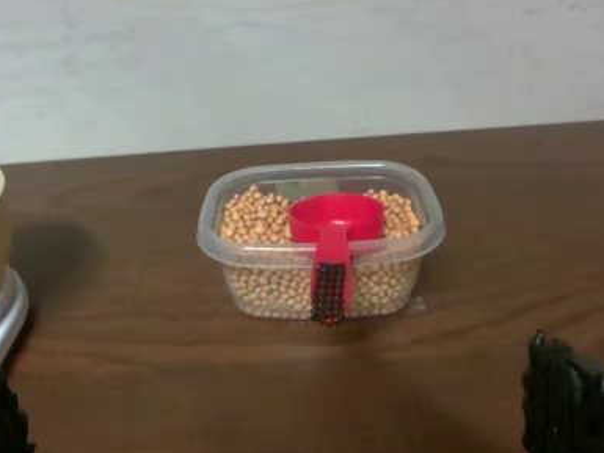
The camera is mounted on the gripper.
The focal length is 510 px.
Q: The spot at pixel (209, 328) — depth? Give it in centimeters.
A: About 35.1cm from the camera.
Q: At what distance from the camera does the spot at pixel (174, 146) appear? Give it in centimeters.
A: I'd estimate 60.6cm.
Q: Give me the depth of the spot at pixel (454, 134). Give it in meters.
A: Looks like 0.613m.
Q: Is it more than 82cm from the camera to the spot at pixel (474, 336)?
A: No
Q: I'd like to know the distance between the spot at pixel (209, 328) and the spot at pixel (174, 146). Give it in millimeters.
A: I'd say 318mm.
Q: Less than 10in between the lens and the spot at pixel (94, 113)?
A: No
